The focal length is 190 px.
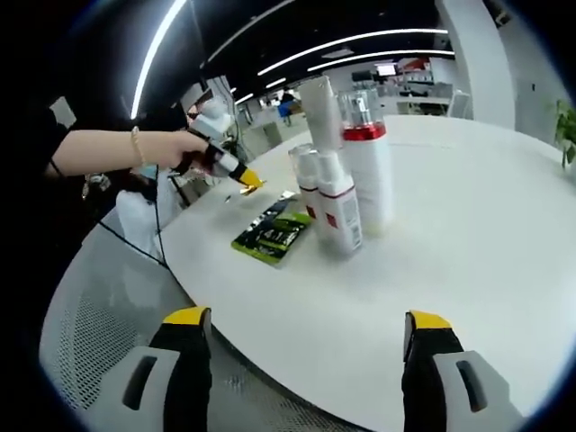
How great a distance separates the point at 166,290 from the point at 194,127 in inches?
11.67

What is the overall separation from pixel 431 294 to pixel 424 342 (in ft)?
0.34

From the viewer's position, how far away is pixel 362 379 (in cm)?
10.5

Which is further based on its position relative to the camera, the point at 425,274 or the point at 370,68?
the point at 370,68

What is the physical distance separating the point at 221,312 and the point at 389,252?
0.21m

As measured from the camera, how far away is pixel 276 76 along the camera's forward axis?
4288 millimetres

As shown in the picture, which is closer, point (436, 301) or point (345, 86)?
point (436, 301)

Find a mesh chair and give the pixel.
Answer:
(90,346)

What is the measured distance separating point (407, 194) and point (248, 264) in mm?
265

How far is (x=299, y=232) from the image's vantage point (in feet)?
0.88

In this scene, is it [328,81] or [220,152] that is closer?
[328,81]

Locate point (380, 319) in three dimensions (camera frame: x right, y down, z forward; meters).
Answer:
(0.072, 0.084, 0.142)

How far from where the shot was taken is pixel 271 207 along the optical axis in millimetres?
360

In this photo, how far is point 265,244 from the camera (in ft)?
0.90

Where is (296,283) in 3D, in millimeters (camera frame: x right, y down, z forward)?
(-3, 66, 206)

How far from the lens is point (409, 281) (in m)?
0.16

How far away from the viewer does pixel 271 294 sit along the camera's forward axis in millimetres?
204

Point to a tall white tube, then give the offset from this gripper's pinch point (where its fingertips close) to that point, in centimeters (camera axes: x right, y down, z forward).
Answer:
(319, 112), offset (1.0, -17.0, 4.3)

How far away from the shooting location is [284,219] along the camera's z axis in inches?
12.17

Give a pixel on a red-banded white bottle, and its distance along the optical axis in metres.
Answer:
(367, 171), 0.173 metres
